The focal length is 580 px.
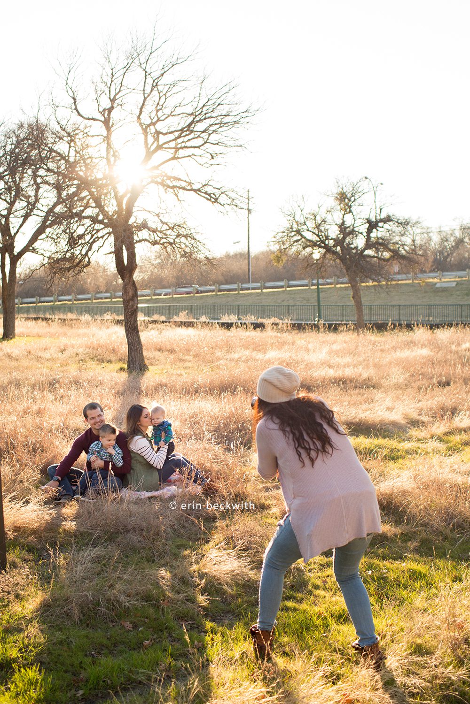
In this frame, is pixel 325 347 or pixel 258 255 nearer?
pixel 325 347

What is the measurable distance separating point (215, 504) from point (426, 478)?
6.66 feet

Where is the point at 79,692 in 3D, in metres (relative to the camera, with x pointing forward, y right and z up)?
(2.87, -0.77, -1.70)

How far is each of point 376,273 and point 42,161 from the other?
1487 cm

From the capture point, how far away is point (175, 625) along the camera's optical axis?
3.47 m

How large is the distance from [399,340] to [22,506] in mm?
13864

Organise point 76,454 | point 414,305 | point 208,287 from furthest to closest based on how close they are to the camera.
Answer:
1. point 208,287
2. point 414,305
3. point 76,454

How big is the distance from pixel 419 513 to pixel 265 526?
1.36 metres

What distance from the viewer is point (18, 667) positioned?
3.01 m

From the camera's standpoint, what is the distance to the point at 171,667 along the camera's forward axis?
3086 mm

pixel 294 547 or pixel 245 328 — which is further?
pixel 245 328

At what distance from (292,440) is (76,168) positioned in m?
12.4

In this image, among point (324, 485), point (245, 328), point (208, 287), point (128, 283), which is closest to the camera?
point (324, 485)

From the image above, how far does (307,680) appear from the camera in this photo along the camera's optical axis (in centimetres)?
289

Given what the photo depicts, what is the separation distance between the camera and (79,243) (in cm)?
1392

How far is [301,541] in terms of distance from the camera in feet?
9.08

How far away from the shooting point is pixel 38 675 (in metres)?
2.94

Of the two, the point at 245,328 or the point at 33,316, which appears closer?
the point at 245,328

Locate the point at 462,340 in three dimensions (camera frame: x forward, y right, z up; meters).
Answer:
(16.20, 6.38, 0.31)

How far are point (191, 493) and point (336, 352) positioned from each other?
10132 mm

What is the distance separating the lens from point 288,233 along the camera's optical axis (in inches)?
1011

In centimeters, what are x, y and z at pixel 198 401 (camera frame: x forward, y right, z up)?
(895, -56, -78)

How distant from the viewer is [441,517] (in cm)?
498
